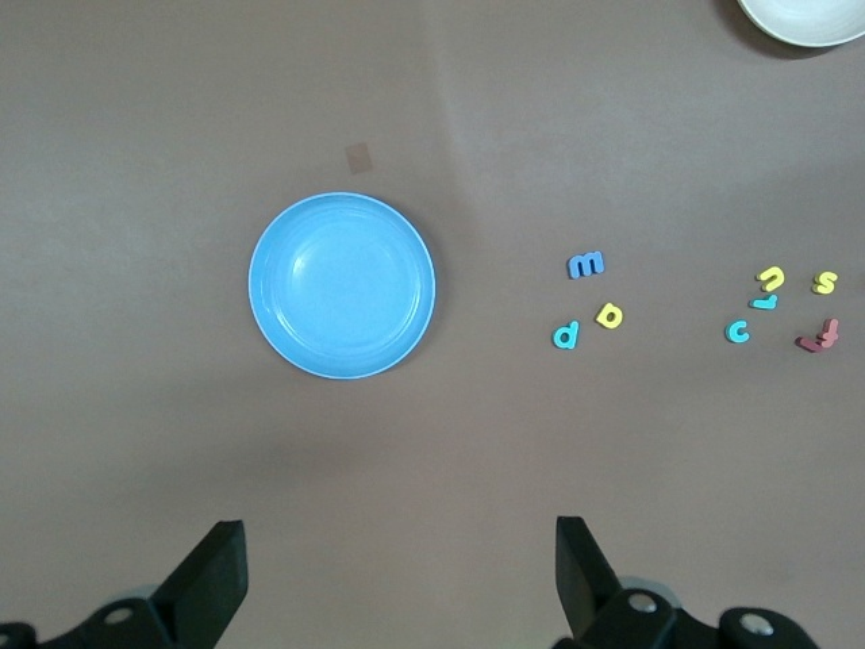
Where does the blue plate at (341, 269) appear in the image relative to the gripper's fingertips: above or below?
above
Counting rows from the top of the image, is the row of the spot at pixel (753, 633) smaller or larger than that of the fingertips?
larger
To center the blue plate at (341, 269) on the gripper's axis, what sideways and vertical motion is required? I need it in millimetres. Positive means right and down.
-94, -92
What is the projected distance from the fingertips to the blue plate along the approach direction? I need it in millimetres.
412
